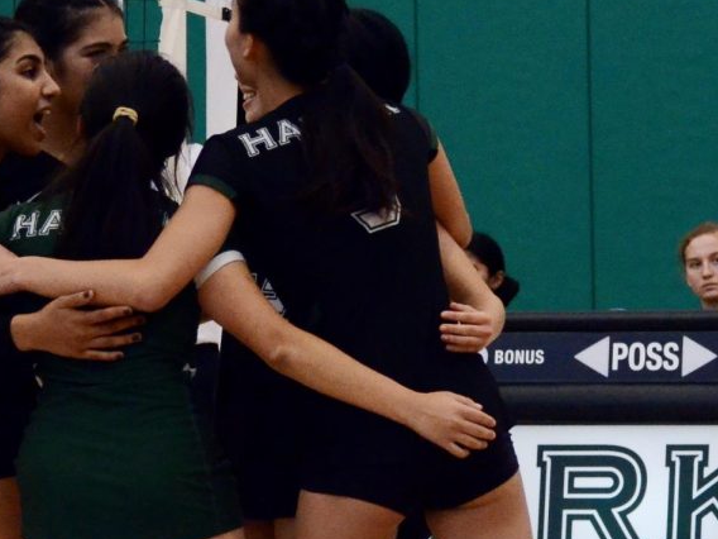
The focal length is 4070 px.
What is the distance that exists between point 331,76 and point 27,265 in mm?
526

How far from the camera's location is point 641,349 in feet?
40.2

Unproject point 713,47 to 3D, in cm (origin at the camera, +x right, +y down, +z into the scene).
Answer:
(168, -105, 1936)

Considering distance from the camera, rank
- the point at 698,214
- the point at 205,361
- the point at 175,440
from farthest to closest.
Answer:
the point at 698,214 → the point at 205,361 → the point at 175,440

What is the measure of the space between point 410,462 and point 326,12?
66cm

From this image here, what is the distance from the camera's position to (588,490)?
12203 millimetres

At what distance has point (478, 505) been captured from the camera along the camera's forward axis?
5.94m

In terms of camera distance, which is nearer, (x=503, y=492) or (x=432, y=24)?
(x=503, y=492)

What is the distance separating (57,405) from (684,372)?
6.65 metres

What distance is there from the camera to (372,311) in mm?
5824

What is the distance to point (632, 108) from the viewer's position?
19.5 metres

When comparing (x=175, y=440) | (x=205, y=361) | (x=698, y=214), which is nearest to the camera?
(x=175, y=440)

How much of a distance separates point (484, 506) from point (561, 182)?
13.7 metres

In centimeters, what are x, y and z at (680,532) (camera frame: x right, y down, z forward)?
(95, 78, 1208)

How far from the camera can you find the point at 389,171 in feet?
18.9

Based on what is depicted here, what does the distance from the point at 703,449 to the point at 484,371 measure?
20.1 feet

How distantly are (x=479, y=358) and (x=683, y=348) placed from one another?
20.2 ft

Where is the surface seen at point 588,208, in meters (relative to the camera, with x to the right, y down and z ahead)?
(1.10, -0.29, 19.55)

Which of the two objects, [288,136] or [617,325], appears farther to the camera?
[617,325]

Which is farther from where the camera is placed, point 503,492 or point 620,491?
point 620,491

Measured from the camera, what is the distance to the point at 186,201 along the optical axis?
5723 mm

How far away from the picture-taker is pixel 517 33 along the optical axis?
19.6 meters

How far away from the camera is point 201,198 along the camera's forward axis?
5704mm
